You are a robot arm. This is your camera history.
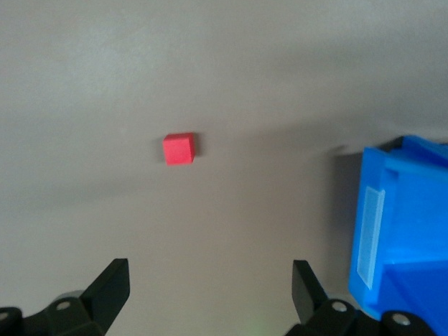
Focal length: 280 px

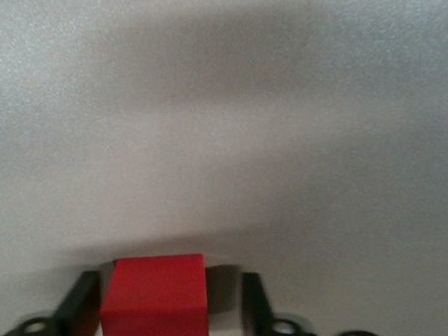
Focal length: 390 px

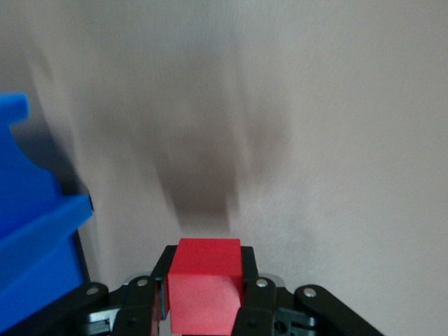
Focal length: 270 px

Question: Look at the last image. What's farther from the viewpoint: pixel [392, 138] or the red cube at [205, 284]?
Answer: pixel [392, 138]

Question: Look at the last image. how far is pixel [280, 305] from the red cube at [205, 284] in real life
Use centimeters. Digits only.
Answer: 3.5

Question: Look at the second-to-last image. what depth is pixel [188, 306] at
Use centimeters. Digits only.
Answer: 12.2

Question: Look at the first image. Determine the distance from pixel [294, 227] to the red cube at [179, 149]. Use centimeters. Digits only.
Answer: 21.6

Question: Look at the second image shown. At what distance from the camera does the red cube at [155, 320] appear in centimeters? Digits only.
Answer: 12.2

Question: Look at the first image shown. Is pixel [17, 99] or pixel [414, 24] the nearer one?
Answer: pixel [414, 24]

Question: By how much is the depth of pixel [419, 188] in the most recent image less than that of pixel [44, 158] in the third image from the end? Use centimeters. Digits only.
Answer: 23.4

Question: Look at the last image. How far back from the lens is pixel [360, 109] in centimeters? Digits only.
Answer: 16.5

